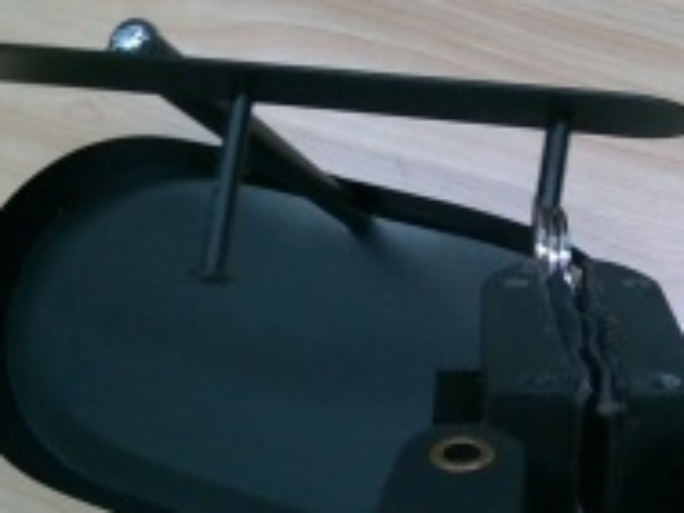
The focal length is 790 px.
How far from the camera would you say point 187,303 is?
368 mm

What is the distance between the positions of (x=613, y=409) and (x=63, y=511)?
0.338 meters

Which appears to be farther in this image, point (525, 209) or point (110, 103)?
point (110, 103)

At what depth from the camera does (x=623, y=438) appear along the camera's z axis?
7.5 centimetres

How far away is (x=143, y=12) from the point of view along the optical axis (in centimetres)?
41.6

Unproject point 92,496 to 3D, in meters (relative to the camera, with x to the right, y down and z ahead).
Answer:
(-0.104, 0.103, 0.362)

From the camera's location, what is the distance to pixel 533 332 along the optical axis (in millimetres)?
89

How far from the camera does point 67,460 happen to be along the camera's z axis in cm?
37.1

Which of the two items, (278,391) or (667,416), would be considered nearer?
(667,416)

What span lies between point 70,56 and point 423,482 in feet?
0.443

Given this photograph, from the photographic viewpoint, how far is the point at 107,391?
1.222 feet

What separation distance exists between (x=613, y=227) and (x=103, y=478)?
0.801ft

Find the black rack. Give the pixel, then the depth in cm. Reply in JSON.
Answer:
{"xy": [223, 78], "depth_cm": 17.6}

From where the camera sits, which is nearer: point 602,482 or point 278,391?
point 602,482

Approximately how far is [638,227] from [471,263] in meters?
0.072

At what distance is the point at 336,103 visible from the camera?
0.606ft

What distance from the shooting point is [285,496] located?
0.336 m

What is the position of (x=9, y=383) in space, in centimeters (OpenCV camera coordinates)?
(-14.5, 5.7, 38.6)
